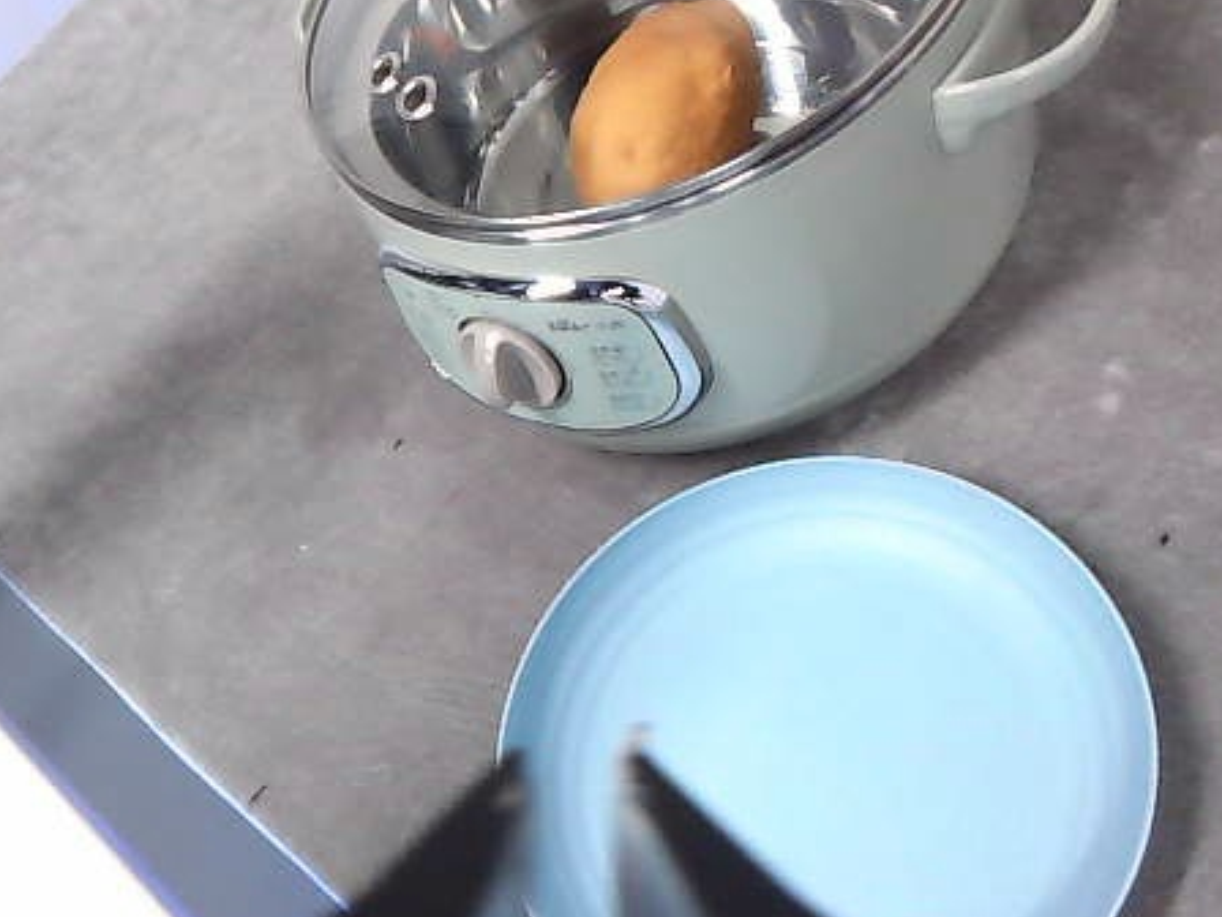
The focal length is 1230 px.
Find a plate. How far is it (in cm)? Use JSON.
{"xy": [871, 667], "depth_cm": 40.1}
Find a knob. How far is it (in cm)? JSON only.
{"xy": [514, 369], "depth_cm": 40.6}
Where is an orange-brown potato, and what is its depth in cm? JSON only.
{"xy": [666, 110], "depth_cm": 42.8}
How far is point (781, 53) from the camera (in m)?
0.494
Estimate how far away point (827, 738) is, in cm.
39.5
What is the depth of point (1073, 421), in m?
0.424
